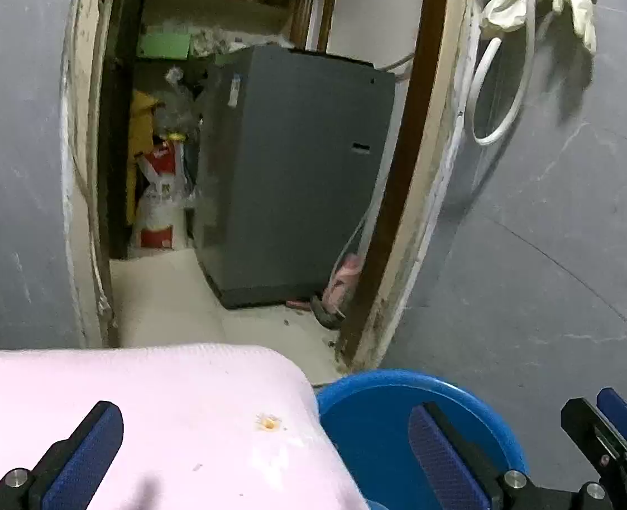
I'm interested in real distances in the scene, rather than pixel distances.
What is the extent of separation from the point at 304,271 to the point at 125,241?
0.78 m

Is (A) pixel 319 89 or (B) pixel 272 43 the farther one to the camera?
(B) pixel 272 43

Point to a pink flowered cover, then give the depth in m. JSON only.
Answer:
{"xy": [161, 433], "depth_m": 0.165}

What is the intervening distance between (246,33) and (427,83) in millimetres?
1288

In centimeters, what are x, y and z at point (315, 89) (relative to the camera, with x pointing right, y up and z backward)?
(2.1, 48.0, -91.4)

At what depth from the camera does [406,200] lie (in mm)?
803

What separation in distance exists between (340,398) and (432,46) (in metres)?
0.78

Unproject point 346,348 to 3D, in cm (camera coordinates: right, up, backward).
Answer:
(10.6, -28.0, -101.5)

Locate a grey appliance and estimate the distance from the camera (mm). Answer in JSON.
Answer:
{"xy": [293, 170], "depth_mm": 997}

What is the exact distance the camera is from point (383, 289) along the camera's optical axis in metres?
0.88

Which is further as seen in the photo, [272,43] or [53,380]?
[272,43]

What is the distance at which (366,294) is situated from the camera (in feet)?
3.09

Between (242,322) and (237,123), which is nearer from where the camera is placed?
(237,123)

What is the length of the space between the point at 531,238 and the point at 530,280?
3.44 inches

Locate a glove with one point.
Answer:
(506,11)

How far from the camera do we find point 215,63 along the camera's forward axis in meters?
1.10

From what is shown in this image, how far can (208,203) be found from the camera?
1.18 meters

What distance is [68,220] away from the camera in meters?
0.47

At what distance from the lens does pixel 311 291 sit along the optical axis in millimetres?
1248

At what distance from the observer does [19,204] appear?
0.41m
